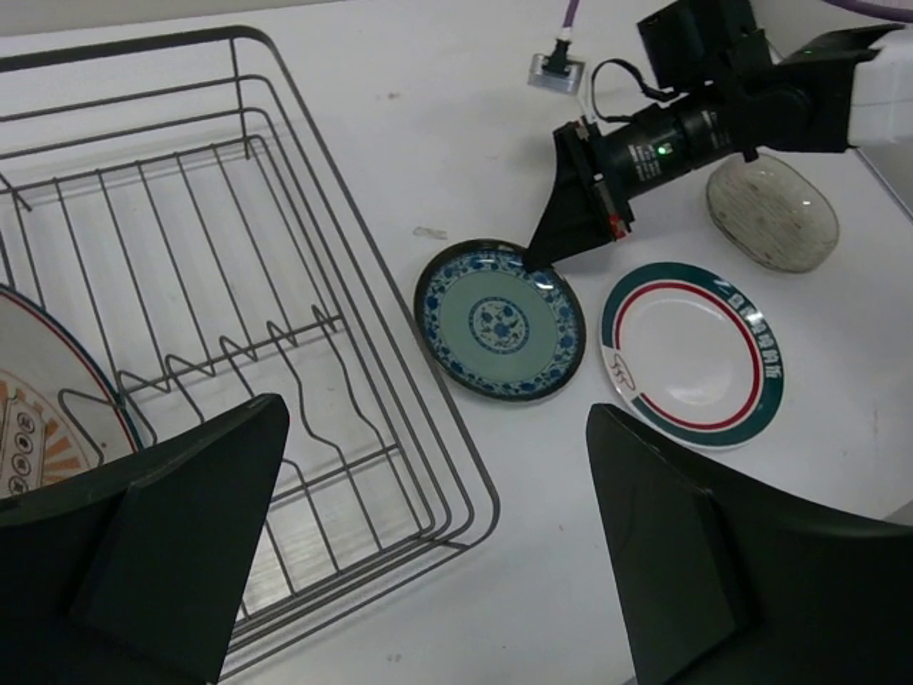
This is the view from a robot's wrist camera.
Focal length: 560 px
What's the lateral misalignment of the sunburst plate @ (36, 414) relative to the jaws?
Left by 0.232 m
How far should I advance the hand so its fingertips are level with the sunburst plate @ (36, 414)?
~0.086 m
